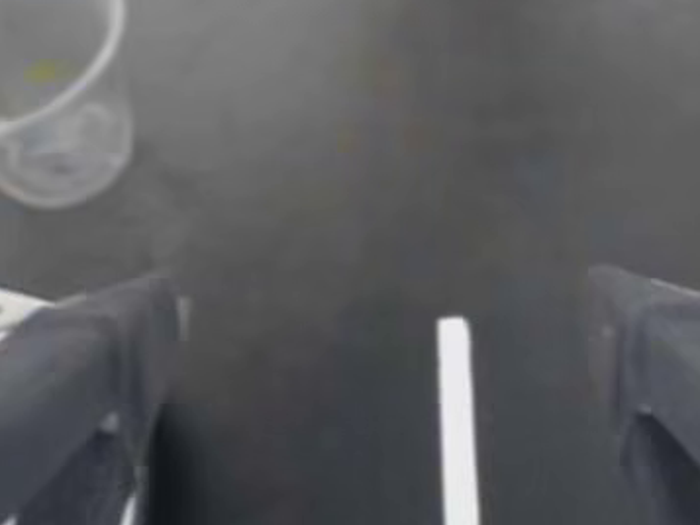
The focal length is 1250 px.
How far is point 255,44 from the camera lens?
20.20 inches

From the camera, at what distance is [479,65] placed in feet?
1.602

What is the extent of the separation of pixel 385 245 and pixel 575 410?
9.3 centimetres

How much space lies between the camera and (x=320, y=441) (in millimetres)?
418

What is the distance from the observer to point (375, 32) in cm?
50.6

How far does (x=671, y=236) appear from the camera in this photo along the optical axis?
1.429 feet

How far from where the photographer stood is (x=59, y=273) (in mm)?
471

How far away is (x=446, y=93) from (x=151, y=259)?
5.10 inches

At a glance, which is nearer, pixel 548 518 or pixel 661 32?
pixel 548 518

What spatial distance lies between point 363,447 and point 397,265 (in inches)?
2.76

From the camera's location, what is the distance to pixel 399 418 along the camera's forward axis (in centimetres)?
41.8

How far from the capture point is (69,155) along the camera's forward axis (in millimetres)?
461

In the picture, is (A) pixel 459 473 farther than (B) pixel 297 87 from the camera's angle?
No

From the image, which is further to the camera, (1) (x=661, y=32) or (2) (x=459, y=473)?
(1) (x=661, y=32)

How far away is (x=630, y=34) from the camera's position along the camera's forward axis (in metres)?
0.484

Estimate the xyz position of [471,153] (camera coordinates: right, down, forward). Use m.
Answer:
(0.046, -0.041, 0.468)

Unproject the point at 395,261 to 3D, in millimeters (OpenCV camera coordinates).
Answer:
(16, 0, 449)

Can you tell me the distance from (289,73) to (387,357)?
13.6 centimetres

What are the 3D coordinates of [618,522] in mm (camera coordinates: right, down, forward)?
(83, 81, 387)

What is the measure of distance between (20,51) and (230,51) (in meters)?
0.083

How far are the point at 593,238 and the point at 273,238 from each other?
0.116 m
